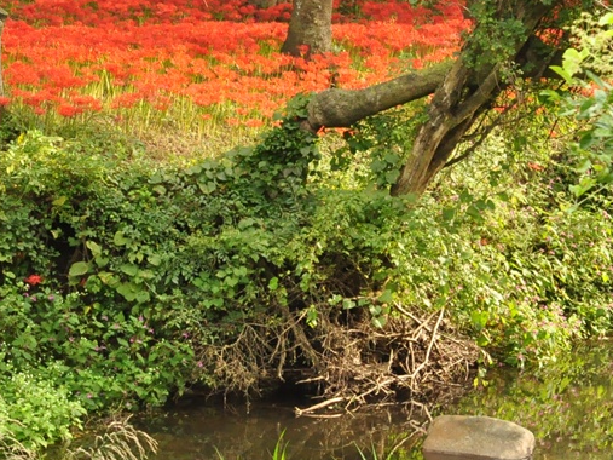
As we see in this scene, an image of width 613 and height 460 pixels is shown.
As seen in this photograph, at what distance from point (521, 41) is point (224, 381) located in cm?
310

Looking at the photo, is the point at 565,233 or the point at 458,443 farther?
the point at 565,233

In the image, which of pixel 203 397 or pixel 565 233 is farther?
pixel 565 233

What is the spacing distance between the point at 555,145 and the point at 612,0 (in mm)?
3228

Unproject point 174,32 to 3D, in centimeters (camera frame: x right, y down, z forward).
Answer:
(-135, -203, 1371)

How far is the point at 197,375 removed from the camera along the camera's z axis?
9.49 metres

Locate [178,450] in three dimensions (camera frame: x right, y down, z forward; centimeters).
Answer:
(-84, 145, 884)

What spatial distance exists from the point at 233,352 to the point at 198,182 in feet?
4.59

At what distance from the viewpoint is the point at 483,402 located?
10096 millimetres

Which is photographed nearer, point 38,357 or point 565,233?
point 38,357

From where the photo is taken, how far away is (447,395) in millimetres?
10111

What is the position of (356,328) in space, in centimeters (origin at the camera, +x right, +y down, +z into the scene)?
(35, 71, 989)

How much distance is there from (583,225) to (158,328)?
4009 millimetres

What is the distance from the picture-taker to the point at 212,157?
415 inches

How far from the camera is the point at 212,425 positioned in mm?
9317

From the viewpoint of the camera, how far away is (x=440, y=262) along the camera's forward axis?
9907mm

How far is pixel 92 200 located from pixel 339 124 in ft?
6.31

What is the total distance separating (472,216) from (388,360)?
1221 mm

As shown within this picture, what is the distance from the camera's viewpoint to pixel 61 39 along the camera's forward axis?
1321 centimetres

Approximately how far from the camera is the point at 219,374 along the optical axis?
31.5ft

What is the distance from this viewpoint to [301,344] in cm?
982
